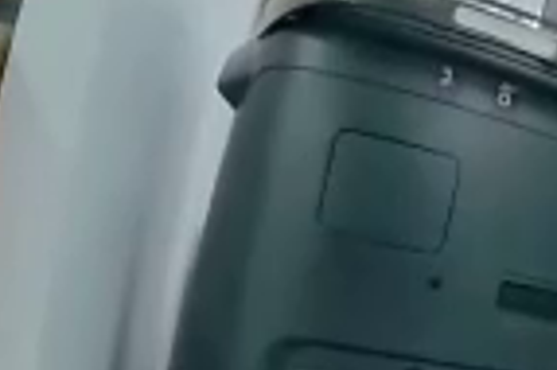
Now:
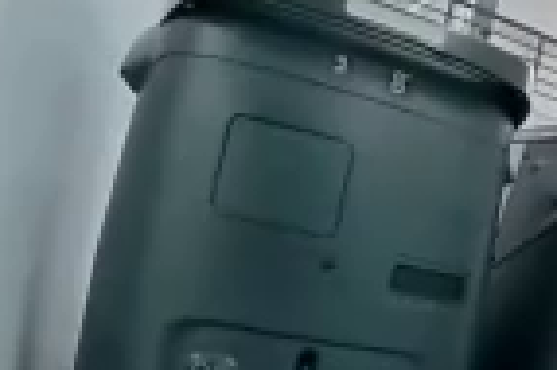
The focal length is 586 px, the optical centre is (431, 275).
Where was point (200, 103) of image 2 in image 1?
[303, 117]
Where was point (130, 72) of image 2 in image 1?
[228, 86]
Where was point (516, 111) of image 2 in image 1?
out of view
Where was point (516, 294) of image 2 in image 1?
out of view
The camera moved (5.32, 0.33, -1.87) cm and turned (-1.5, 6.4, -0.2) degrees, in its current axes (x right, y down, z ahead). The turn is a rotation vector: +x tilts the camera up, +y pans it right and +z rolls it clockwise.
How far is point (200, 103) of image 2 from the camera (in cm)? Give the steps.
Same point in image 1: (303, 117)
Lens distortion: too large to triangulate
Estimated depth ≈ 65.9 cm
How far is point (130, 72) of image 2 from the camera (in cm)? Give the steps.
Same point in image 1: (228, 86)
Lens distortion: too large to triangulate
Estimated depth ≈ 71.8 cm
